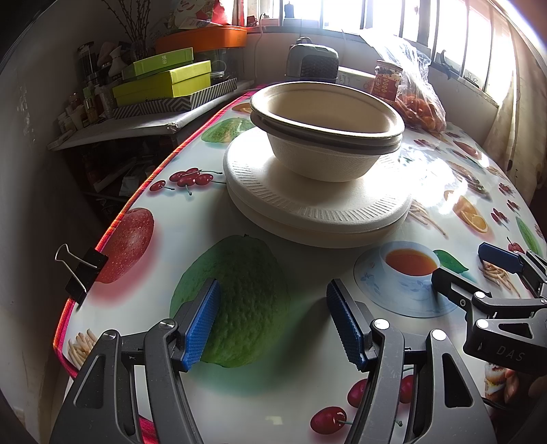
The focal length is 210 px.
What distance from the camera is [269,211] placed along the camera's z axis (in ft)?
0.446

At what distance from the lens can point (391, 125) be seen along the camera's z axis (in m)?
0.140

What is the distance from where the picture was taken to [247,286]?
12.8cm

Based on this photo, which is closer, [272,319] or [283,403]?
[283,403]

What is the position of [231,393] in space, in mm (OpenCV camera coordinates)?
(-21, 87, 84)

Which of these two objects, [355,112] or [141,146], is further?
[141,146]

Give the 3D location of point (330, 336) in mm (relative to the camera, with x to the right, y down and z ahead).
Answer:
(33, 62, 106)

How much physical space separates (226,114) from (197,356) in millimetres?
360

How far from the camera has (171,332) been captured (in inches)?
2.69

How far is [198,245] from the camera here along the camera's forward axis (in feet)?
0.483

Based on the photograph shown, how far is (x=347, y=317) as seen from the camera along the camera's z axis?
0.273 feet

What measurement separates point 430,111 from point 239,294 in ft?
1.872

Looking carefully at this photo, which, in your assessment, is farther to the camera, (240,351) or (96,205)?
(96,205)

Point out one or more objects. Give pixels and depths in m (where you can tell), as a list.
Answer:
- binder clip (80,273)
- fruit-print table (245,376): 0.091 m

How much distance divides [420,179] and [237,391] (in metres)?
0.284

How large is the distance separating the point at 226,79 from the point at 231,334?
64.5 cm

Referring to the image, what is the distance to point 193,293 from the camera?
0.403 feet

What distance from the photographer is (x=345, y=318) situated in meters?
0.086
